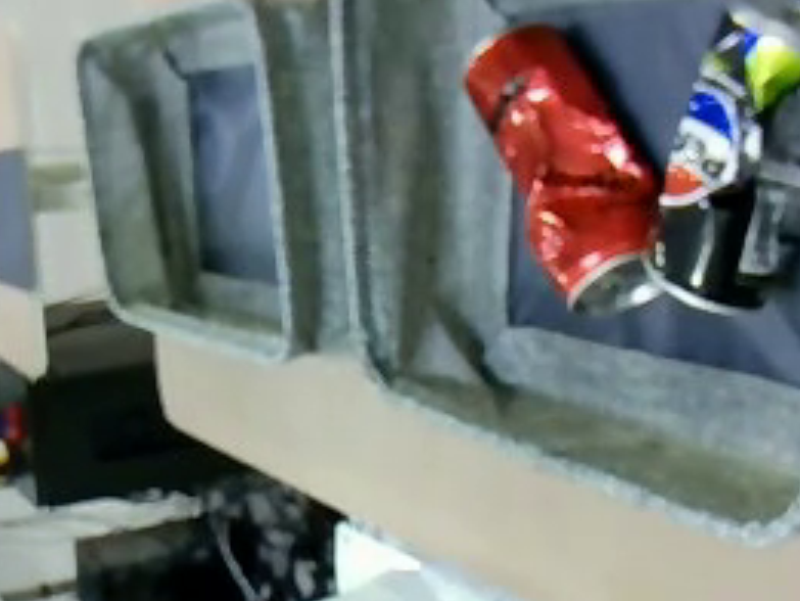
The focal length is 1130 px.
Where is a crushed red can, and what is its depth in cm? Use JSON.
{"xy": [562, 142], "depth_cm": 45.8}
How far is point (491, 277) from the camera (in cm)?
56.1
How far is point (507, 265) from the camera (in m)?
0.551
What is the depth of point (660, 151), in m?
0.453
